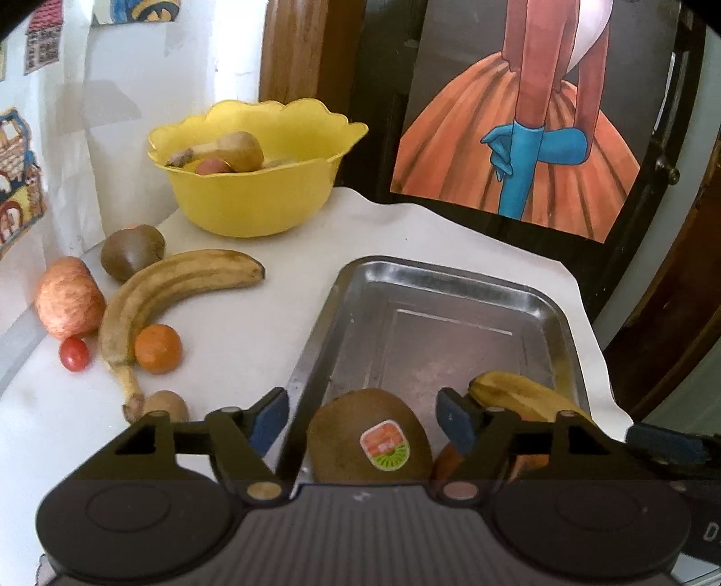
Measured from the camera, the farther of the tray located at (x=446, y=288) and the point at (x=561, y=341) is the tray located at (x=446, y=288).
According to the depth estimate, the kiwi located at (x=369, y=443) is 5.2 in from the camera.
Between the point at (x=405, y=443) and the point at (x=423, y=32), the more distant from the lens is the point at (x=423, y=32).
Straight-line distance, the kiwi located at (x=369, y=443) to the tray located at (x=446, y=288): 7.5 in.
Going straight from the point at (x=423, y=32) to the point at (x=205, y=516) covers 26.2 in.
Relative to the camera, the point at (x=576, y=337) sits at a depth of 11.1 in.
